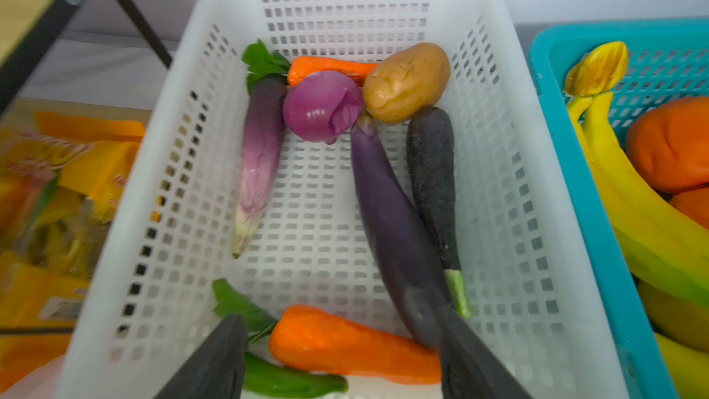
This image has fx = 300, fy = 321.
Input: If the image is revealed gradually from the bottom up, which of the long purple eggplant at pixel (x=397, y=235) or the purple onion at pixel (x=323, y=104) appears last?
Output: The purple onion.
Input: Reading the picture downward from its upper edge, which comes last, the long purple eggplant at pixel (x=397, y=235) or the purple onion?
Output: The long purple eggplant.
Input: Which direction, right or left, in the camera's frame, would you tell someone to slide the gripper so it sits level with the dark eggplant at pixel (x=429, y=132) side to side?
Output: Right.
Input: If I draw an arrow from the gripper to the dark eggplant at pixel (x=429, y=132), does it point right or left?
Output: Right.
